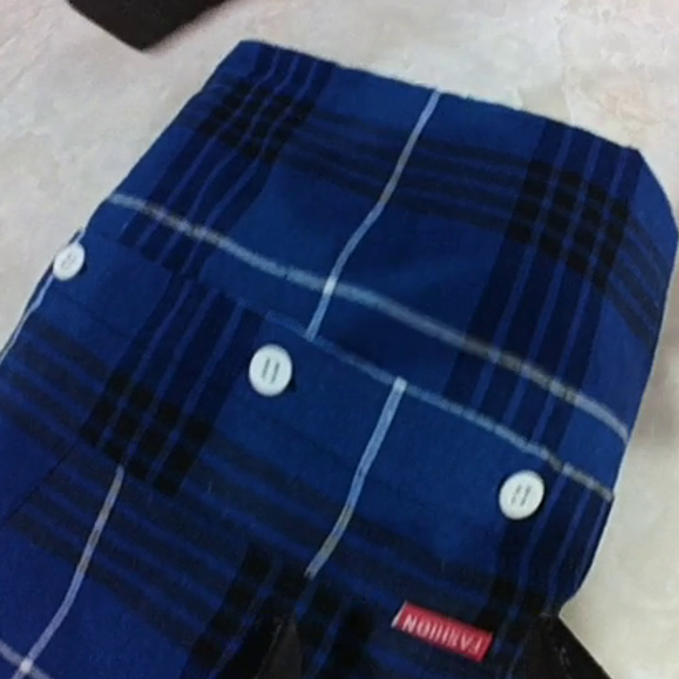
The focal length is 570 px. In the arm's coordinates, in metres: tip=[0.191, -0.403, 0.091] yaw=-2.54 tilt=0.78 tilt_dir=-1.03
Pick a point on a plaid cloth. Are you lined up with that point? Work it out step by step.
Plaid cloth: pixel (454, 261)
Spot straight below the gripper: (402, 616)
Offset right in the picture ≈ 0.015 m
Offset up in the picture ≈ 0.100 m
Picture right, in the arm's axes = (cos(yaw), sin(yaw)) = (cos(-2.54), sin(-2.54)) = (-0.824, -0.566)
Picture up, in the arm's axes = (-sin(yaw), cos(yaw)) = (0.566, -0.824)
Move = offset right × picture right + offset up × picture up = 0.015 × (-0.824, -0.566) + 0.100 × (0.566, -0.824) = (0.044, -0.091) m
Target = tip + move = (0.191, -0.403) + (0.044, -0.091) = (0.235, -0.494) m
Length of the move = √(0.044² + (-0.091)²) = 0.101 m
Lined up (within 0.02 m)? 0.101 ≥ 0.02, so no
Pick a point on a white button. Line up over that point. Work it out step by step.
White button: pixel (273, 366)
Spot straight below the gripper: (402, 616)
Offset right in the picture ≈ -0.036 m
Offset up in the picture ≈ 0.066 m
Picture right, in the arm's axes = (cos(yaw), sin(yaw)) = (cos(-2.54), sin(-2.54)) = (-0.824, -0.566)
Picture up, in the arm's axes = (-sin(yaw), cos(yaw)) = (0.566, -0.824)
Move = offset right × picture right + offset up × picture up = -0.036 × (-0.824, -0.566) + 0.066 × (0.566, -0.824) = (0.067, -0.034) m
Target = tip + move = (0.191, -0.403) + (0.067, -0.034) = (0.258, -0.437) m
Length of the move = √(0.067² + (-0.034)²) = 0.075 m
Lined up already (within 0.02 m)? 0.075 ≥ 0.02, so no
